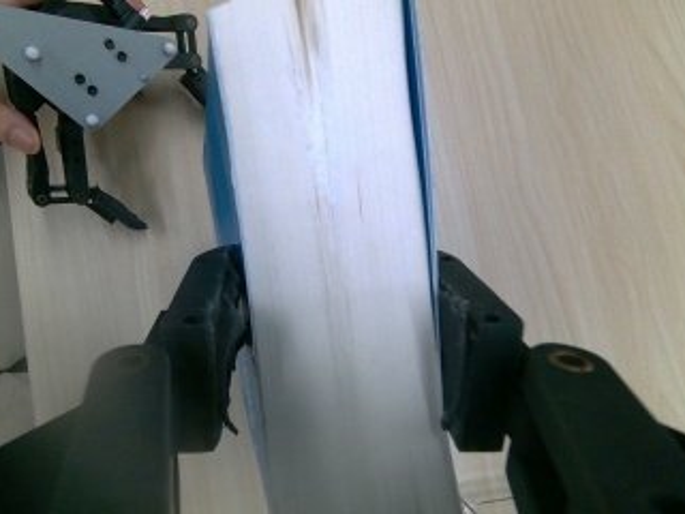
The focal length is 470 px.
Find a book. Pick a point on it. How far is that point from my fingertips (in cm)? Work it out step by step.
Where the fingertips would meet: at (316, 292), depth ≈ 11.2 cm
Book: at (315, 157), depth ≈ 8.6 cm
Forward = object depth - fingertip depth = 8.6 - 11.2 = -2.6 cm
Right of the fingertips ≈ -0.2 cm
Down from the fingertips ≈ -2.7 cm
Total distance = √(forward² + right² + down²) = √((-2.6)² + (-0.2)² + (-2.7)²) = 3.8 cm
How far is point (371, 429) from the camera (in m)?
0.087
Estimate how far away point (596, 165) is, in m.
0.335
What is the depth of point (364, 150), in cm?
8.5
